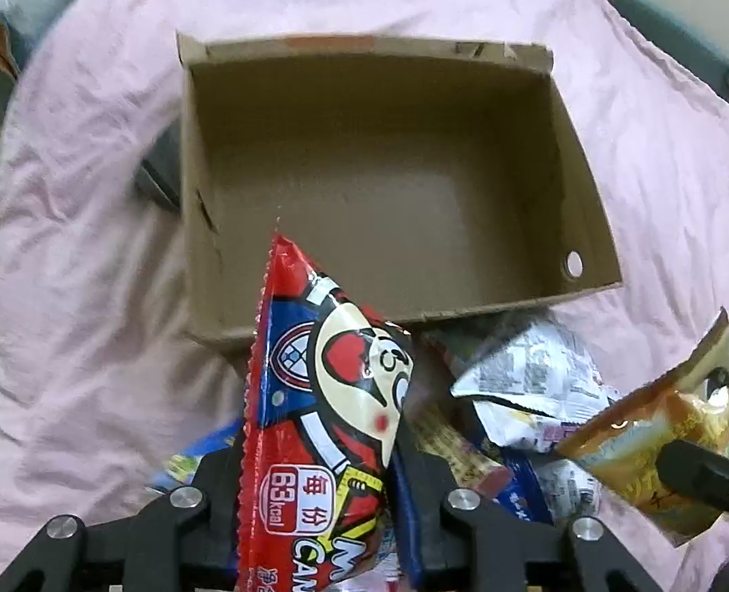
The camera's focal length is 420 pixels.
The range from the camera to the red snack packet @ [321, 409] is 3 in.
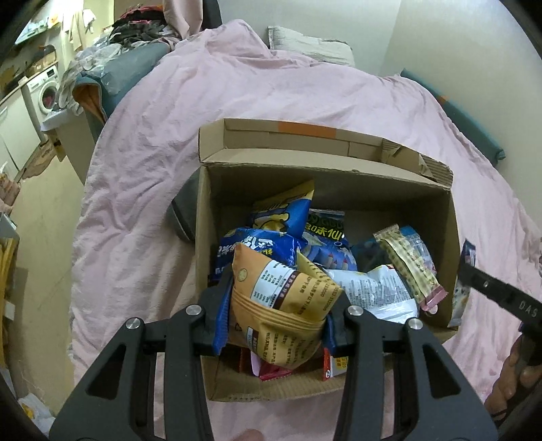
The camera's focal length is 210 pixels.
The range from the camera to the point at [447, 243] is 8 in.
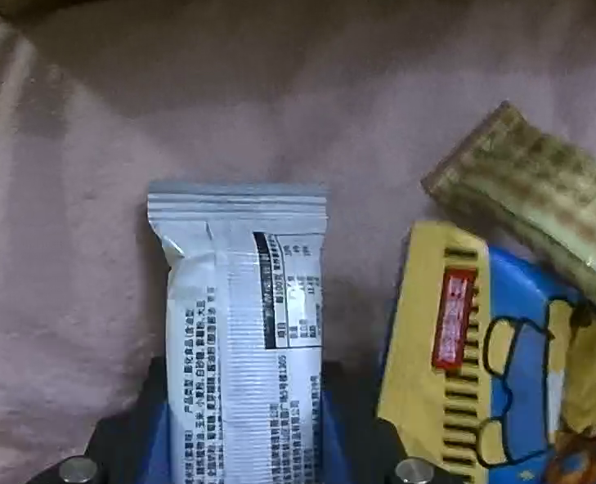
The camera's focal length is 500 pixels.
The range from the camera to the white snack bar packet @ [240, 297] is 4 in.
